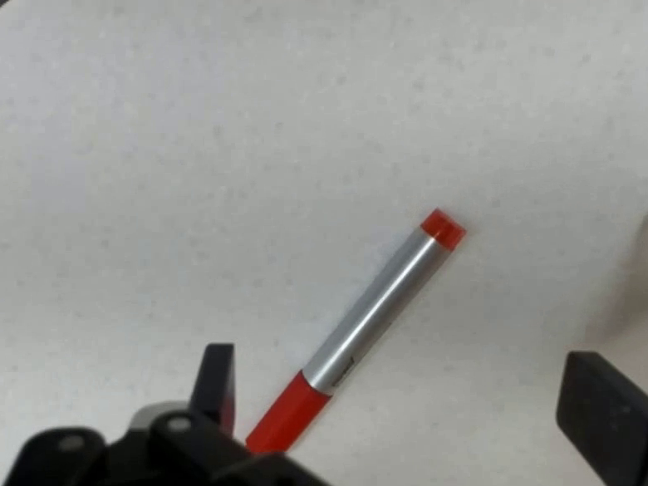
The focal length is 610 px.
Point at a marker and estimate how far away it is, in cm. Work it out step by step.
Location: (414, 262)
Edge pixels: (338, 324), (369, 349)
Span in the image = √((369 - 338)² + (349 - 324)²) = 40 px
Real span ≈ 1.7 cm
Distance = focal length · real span / span in the image = 610 · 1.7 / 40 = 25.9 cm
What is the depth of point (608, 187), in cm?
24.8
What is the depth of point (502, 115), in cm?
23.5
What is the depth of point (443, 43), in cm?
22.4
